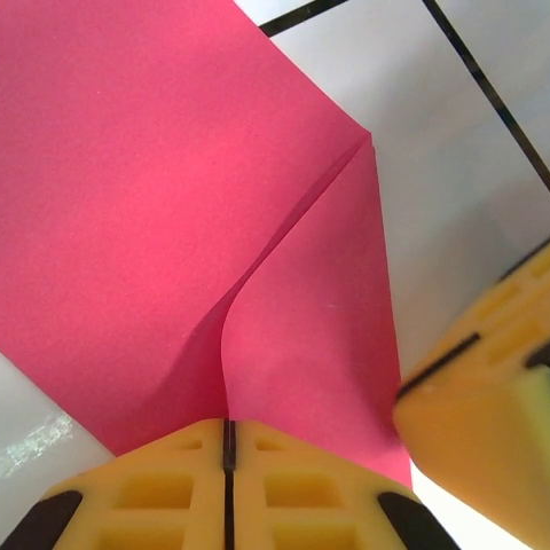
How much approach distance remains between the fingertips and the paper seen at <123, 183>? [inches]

1.2 in

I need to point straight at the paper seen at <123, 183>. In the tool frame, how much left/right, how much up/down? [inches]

0.9 in to the left; 1.8 in up

